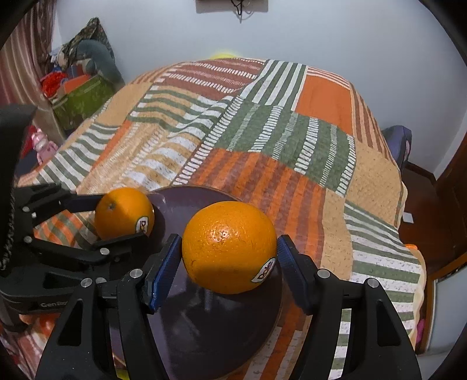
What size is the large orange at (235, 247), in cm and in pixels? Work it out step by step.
Physical span ≈ 6.0 cm
Endpoints: (182, 247), (276, 247)
Span in the image = 276 - 182 = 94 px
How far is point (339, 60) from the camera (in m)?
0.68
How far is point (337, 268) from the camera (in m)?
0.14
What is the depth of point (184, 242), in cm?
11.1
